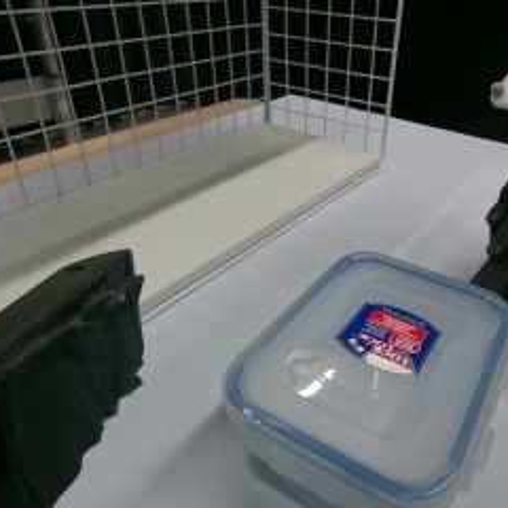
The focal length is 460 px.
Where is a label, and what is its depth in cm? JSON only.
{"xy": [390, 337], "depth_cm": 19.6}
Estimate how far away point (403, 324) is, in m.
0.203
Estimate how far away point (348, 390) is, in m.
0.173
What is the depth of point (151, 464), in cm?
19.6
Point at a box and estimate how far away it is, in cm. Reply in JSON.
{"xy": [365, 384], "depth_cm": 17.5}
